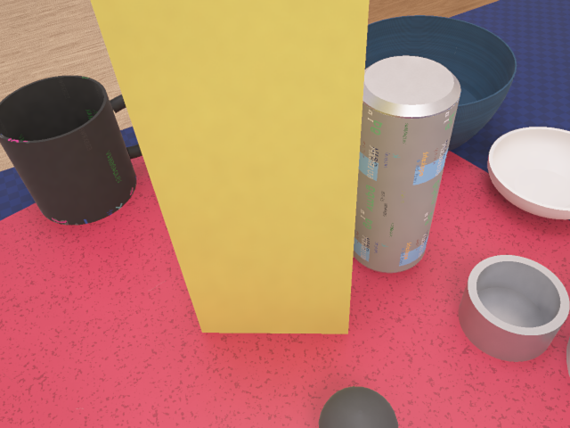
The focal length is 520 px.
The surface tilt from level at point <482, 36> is 87 deg.
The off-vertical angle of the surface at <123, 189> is 0 deg.
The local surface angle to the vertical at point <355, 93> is 0 deg.
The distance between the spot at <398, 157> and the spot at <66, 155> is 220 mm.
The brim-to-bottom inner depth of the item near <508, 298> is 27 mm.
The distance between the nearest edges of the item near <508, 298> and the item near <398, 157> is 35 mm.
